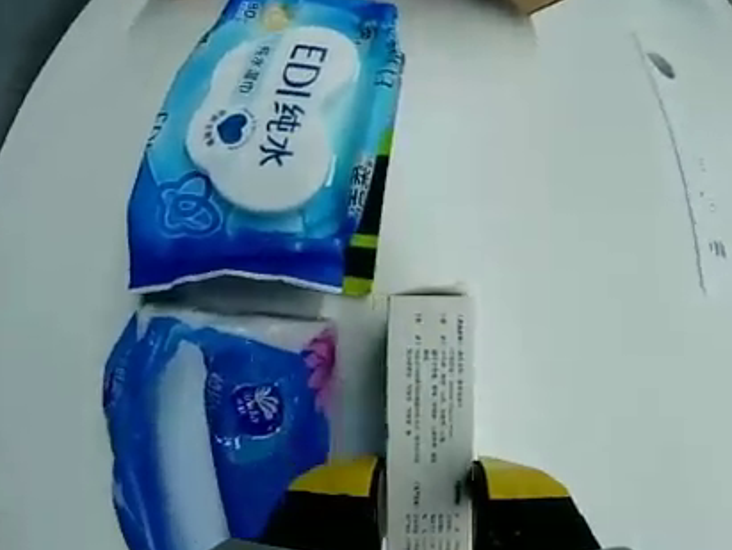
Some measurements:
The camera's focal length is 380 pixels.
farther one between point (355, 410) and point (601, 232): point (601, 232)
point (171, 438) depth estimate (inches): 4.0
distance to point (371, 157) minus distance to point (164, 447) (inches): 2.2
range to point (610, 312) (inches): 7.5
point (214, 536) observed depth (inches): 3.7
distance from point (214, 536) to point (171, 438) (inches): 1.4
